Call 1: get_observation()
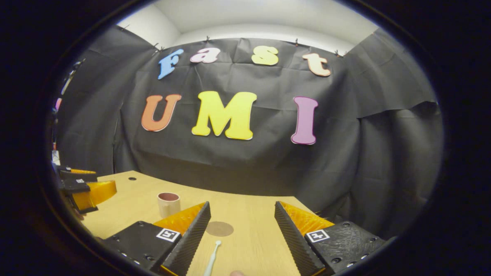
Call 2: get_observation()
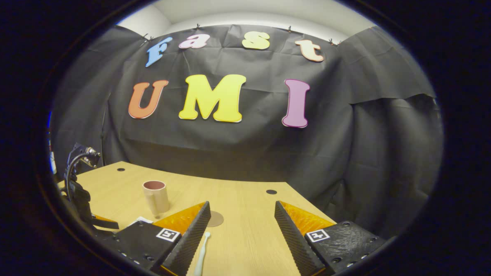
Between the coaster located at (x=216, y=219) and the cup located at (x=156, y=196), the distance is 202 millimeters.
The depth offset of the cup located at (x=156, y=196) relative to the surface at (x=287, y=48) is -434 millimeters.
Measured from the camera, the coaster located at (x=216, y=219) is 343 millimeters away.
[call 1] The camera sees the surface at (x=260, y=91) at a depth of 771 millimeters.
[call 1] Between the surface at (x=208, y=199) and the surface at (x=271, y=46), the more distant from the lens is the surface at (x=271, y=46).
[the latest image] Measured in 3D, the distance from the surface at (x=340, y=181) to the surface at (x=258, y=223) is 692 millimeters.
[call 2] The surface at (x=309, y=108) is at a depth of 679 millimeters.
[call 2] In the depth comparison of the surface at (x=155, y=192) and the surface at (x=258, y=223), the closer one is the surface at (x=155, y=192).
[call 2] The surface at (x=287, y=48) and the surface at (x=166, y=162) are 1188 millimeters apart.
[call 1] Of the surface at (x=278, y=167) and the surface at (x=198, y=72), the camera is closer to the surface at (x=278, y=167).
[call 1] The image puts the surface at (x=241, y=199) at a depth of 640 millimeters.
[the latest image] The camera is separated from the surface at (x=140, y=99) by 690 millimeters.
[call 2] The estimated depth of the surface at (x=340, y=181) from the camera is 680 millimeters.
